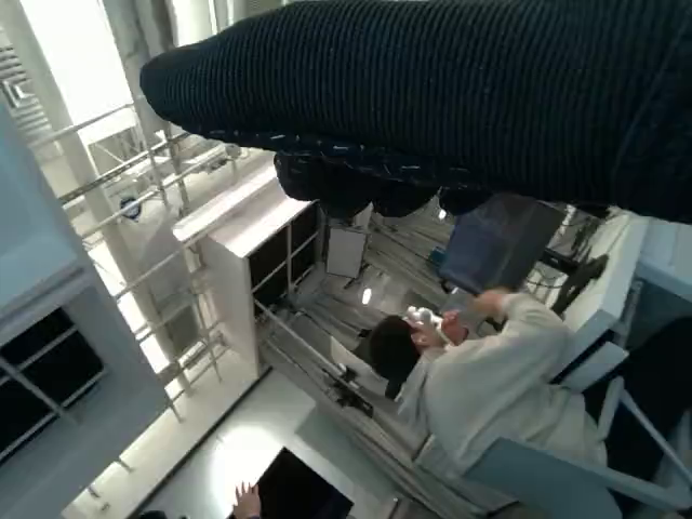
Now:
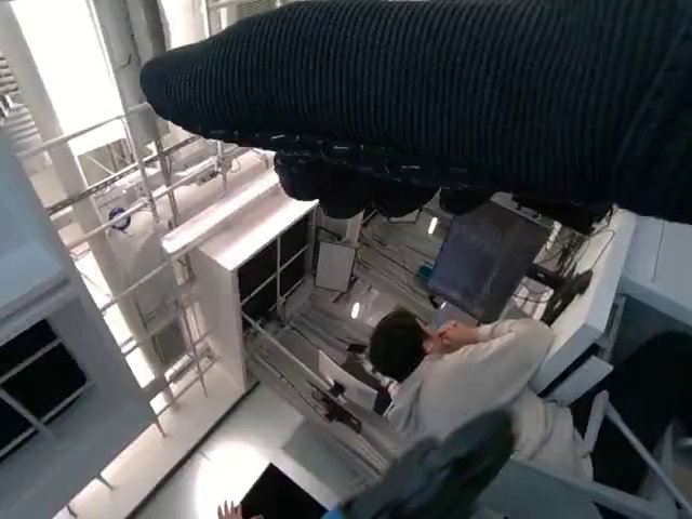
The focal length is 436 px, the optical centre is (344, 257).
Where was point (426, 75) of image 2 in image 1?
on the gripper
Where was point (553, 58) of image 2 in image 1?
on the gripper
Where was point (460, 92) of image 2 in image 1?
on the gripper
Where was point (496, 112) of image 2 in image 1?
on the gripper
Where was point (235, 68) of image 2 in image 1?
on the gripper
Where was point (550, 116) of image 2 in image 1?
on the gripper
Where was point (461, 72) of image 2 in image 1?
on the gripper
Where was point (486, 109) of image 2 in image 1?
on the gripper
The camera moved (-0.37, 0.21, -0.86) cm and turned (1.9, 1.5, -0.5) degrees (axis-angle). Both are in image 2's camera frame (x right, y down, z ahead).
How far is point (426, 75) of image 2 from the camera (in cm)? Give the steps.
In image 1: it moves with the camera, so can't triangulate
Estimated depth ≈ 6.3 cm
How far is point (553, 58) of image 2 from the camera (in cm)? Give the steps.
In image 1: it moves with the camera, so can't triangulate
Estimated depth ≈ 5.5 cm
